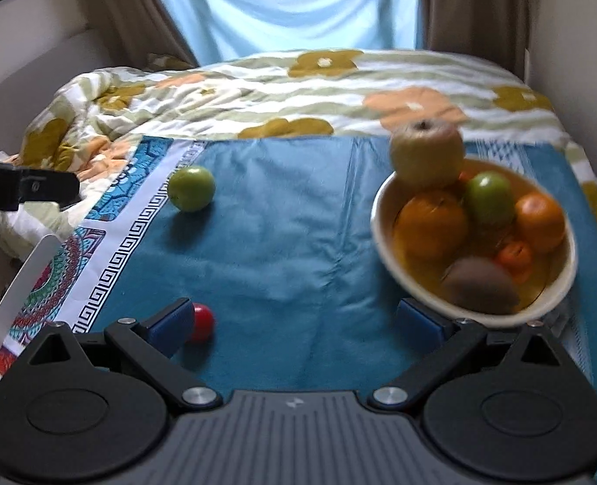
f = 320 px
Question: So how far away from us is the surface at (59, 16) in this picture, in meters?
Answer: Approximately 1.036 m.

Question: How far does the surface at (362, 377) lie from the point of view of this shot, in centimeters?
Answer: Estimated at 22.0 cm.

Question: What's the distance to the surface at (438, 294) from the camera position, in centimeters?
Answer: That's 23.2 cm.

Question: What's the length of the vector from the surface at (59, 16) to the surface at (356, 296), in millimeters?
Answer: Looks like 1952 mm.

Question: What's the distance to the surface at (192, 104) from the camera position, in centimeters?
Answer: I'd say 103.4 cm.

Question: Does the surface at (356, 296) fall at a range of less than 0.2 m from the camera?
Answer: no

